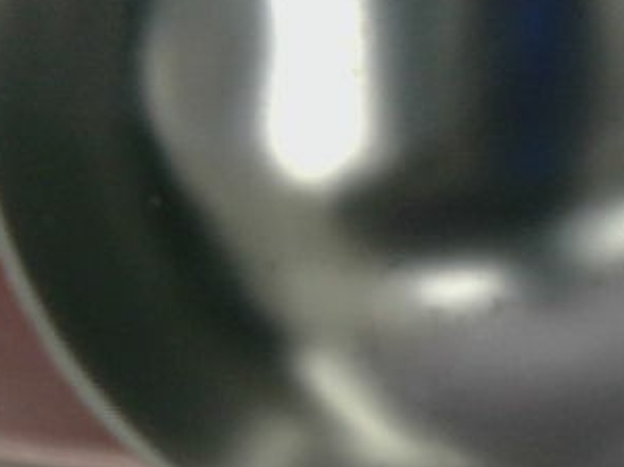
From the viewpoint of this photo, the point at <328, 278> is 10.1 centimetres away.
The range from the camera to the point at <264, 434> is 9.3 centimetres.
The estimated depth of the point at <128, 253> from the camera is 9.5 centimetres.
